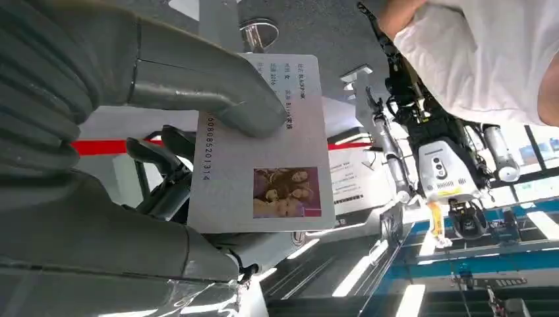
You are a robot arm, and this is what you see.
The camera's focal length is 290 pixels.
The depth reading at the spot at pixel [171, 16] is 1.67 m.
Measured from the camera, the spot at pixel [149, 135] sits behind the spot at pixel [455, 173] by 1.58 m.
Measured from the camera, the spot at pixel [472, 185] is 1.66 m away.
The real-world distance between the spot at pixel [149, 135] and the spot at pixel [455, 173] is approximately 3.02 m.
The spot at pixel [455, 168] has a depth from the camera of 1.69 m.
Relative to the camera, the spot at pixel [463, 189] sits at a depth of 1.69 m.
